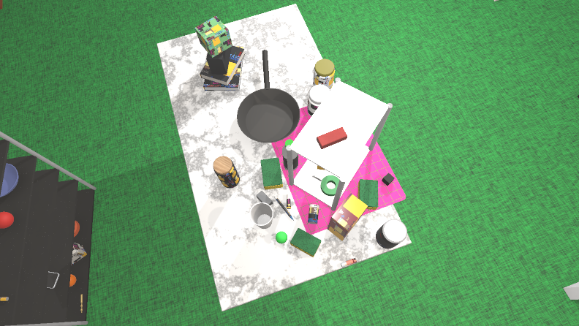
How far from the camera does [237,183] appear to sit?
120.6 centimetres

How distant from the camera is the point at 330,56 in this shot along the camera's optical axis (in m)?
2.244

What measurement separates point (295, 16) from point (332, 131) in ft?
2.716

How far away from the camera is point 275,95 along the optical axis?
1.334 m

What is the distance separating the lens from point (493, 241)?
68.53 inches

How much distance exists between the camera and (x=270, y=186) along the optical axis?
117.2cm

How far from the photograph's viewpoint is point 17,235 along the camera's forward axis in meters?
1.346

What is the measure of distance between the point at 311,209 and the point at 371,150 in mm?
322

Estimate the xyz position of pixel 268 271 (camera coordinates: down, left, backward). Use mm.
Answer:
(353, 68, -1092)

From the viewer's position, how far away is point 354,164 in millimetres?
1224

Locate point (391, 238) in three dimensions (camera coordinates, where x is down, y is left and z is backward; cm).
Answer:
(22.7, -30.6, -101.4)

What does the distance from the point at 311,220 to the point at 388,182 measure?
0.300 metres

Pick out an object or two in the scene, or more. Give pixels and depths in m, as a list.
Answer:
- pan [268, 112]: 1.326 m
- box [346, 216]: 0.989 m
- battery [313, 214]: 1.128 m
- block [331, 137]: 0.927 m

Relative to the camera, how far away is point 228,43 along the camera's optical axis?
4.144 feet

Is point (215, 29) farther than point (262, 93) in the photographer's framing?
No

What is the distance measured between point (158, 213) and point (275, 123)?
38.09 inches

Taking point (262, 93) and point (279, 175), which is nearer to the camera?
point (279, 175)

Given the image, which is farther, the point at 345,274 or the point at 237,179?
the point at 345,274
